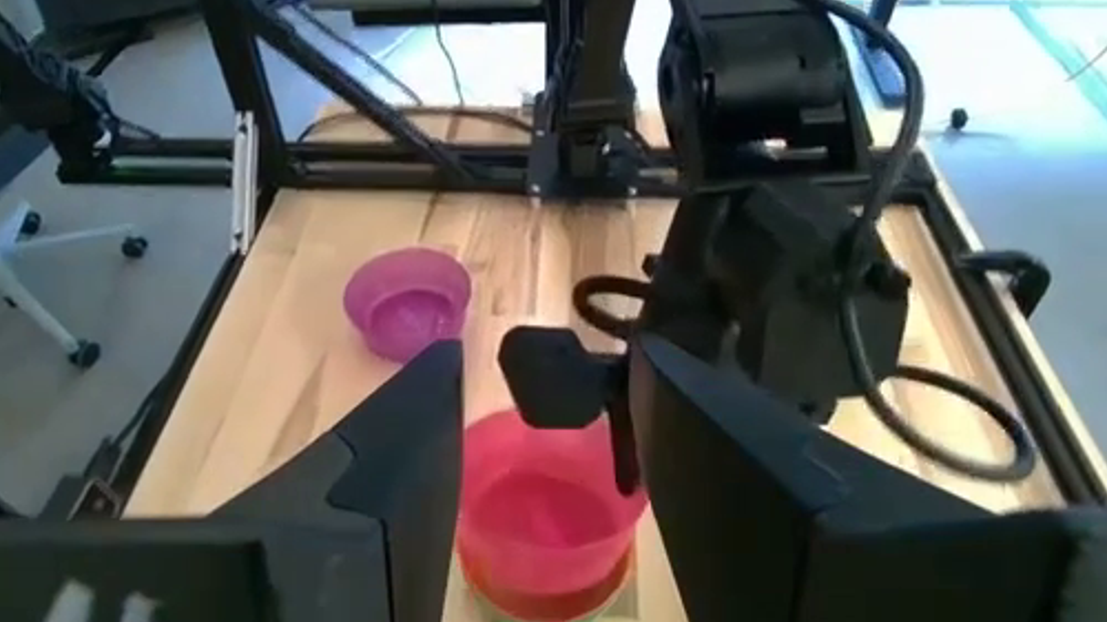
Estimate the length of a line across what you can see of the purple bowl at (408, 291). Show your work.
Physical size ≈ 12.3 cm
Opposite edges: (355, 326), (469, 272)
Size in the image = sqrt((469 - 355)^2 + (326 - 272)^2) = 126 px
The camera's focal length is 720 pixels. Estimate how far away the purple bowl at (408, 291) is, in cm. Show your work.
Depth = focal length * physical size / size in the image = 720 * 12.3 / 126 = 70.3 cm
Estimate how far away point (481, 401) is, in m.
0.630
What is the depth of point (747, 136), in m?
0.321
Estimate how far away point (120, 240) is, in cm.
204.3
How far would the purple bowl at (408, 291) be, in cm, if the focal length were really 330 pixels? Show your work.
Depth = focal length * physical size / size in the image = 330 * 12.3 / 126 = 32.2 cm
